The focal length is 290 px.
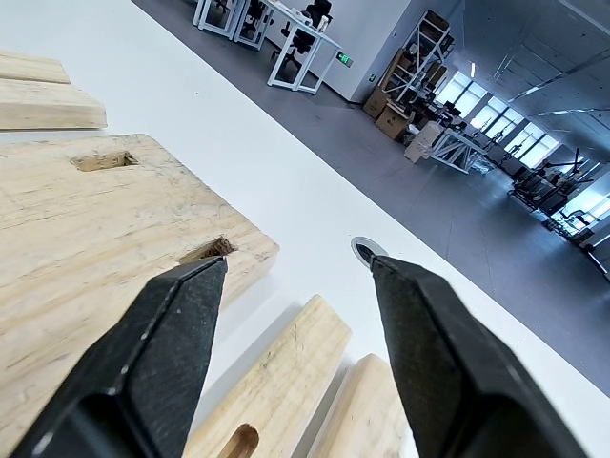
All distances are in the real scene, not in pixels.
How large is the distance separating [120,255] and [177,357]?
0.096 meters

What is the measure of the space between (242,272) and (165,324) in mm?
109

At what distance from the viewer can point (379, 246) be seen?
341mm

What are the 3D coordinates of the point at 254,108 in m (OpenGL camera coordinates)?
(-0.073, 0.215, -0.449)

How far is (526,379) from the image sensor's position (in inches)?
2.01

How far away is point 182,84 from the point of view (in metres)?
0.378

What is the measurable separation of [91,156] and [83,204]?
0.148 ft

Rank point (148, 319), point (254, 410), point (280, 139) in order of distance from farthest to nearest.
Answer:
point (280, 139) > point (254, 410) > point (148, 319)

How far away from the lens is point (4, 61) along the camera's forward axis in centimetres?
19.7

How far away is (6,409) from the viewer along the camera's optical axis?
8.5cm

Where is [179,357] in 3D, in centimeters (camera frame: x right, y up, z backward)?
(-2.9, -2.6, -6.9)

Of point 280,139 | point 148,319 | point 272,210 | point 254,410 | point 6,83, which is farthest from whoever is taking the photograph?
point 280,139

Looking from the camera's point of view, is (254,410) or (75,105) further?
(75,105)

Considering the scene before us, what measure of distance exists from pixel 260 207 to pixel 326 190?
0.130 metres

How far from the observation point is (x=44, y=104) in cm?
19.6

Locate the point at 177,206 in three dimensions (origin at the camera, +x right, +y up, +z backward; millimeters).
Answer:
(-79, 26, -183)

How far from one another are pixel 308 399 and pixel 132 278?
0.103 meters

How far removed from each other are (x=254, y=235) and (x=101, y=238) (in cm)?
8.7

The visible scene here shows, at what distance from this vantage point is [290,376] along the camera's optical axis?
0.147 metres

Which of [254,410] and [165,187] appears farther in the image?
[165,187]

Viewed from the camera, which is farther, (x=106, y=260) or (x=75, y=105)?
(x=75, y=105)

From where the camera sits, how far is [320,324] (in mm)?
182

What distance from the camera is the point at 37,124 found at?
0.664 ft
